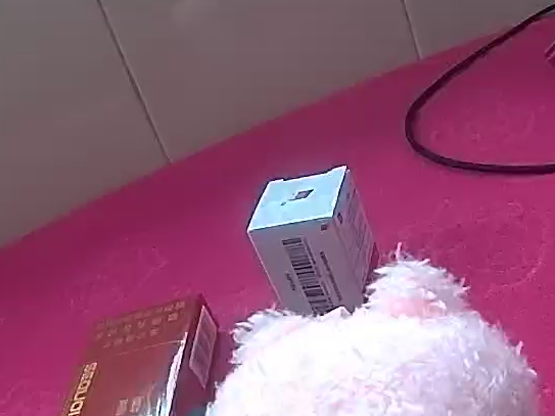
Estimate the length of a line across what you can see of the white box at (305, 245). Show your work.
Physical span ≈ 4.3 cm
Edges: (259, 255), (371, 232)
Span in the image = √((371 - 259)² + (255 - 232)²) = 114 px
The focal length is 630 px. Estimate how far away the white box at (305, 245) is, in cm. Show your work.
Distance from the camera = focal length × physical span / span in the image = 630 × 4.3 / 114 = 23.8 cm
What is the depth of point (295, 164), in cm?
37.0
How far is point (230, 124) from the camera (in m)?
0.435
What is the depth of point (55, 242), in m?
0.394
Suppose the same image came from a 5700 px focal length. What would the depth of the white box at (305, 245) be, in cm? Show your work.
Distance from the camera = focal length × physical span / span in the image = 5700 × 4.3 / 114 = 215.0 cm
